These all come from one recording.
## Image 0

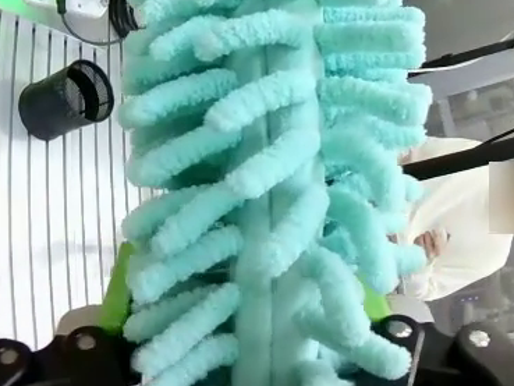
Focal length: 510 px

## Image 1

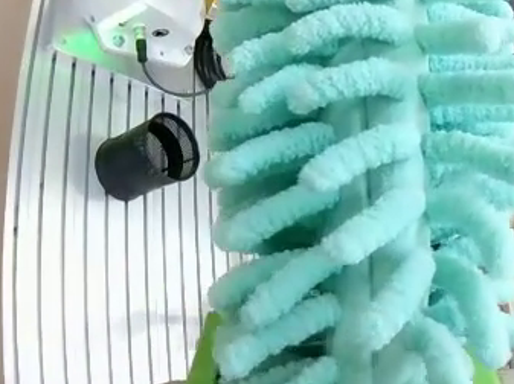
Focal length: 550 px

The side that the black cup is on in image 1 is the left.
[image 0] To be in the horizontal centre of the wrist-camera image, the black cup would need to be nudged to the right.
